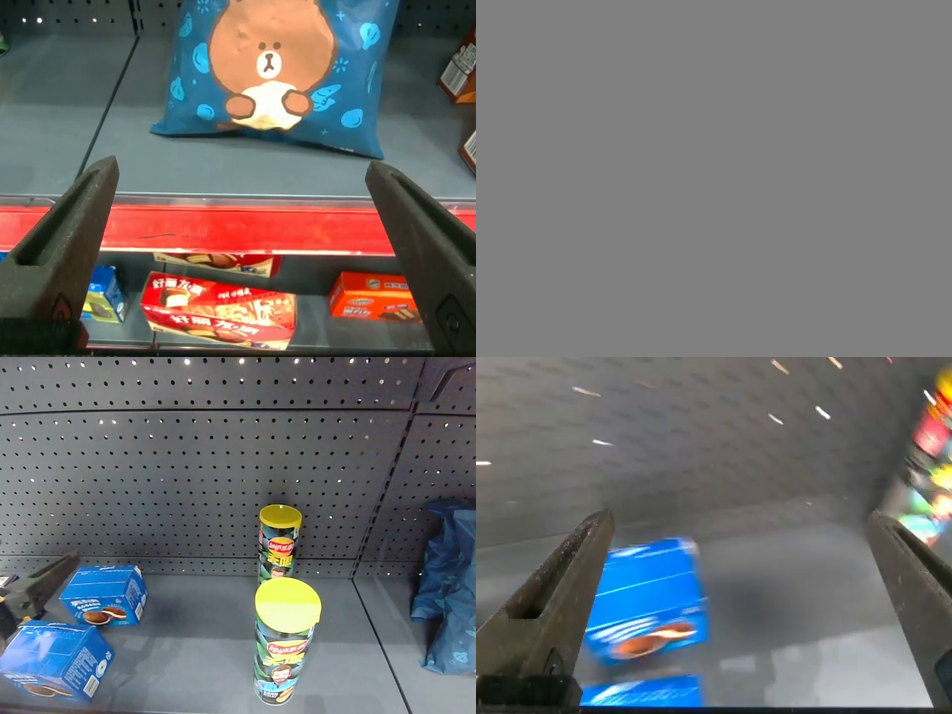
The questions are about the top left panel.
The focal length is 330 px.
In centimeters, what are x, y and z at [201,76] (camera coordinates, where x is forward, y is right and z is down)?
(24.6, -2.8, -7.7)

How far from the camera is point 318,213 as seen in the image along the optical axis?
0.269 metres

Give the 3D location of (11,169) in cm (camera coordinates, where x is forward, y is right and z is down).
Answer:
(28.0, -20.2, -0.8)

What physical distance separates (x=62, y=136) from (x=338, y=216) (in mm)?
268

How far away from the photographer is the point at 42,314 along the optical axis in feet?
0.215

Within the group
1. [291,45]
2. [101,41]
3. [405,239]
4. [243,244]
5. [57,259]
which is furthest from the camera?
[101,41]

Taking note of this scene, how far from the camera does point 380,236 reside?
10.90 inches

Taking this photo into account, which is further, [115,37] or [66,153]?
[115,37]

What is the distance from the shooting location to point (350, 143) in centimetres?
28.1

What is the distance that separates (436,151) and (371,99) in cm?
11.7

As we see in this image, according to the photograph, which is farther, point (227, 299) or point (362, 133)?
point (227, 299)

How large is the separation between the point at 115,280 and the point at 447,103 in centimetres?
55.2

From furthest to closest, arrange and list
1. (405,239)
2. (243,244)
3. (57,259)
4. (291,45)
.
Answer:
(243,244)
(291,45)
(405,239)
(57,259)

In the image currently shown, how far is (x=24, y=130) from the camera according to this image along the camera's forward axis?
0.314 meters

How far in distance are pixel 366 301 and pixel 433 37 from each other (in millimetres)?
452

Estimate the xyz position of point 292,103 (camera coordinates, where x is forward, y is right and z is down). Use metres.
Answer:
(0.252, 0.041, -0.057)

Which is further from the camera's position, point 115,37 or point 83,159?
point 115,37

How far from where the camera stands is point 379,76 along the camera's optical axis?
9.97 inches

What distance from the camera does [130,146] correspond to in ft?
0.998

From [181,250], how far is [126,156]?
0.328 feet

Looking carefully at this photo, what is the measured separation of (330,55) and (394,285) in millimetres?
512

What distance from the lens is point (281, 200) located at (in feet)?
0.892

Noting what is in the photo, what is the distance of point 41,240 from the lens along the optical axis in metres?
0.079
